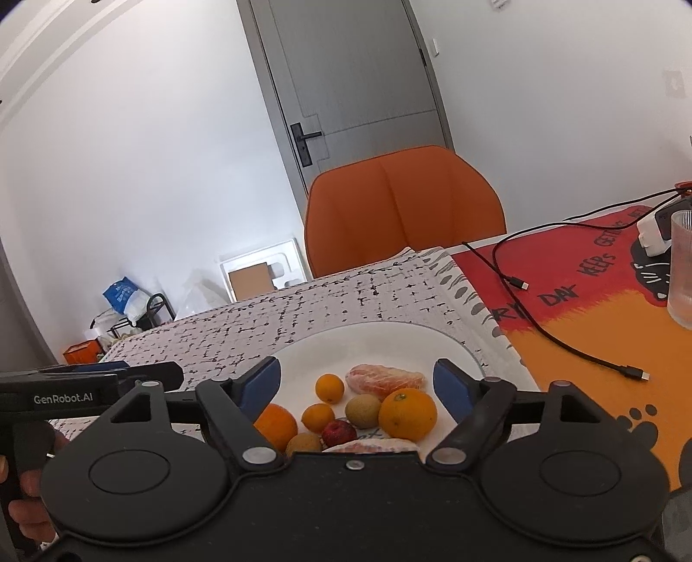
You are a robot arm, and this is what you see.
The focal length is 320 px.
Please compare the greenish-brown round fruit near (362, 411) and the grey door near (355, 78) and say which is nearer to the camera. greenish-brown round fruit
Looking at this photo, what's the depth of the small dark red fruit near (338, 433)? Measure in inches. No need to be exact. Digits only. 8
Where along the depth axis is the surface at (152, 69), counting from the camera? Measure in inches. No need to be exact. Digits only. 50
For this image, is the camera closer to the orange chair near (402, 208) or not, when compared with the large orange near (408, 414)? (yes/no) no
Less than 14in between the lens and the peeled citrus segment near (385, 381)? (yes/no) yes
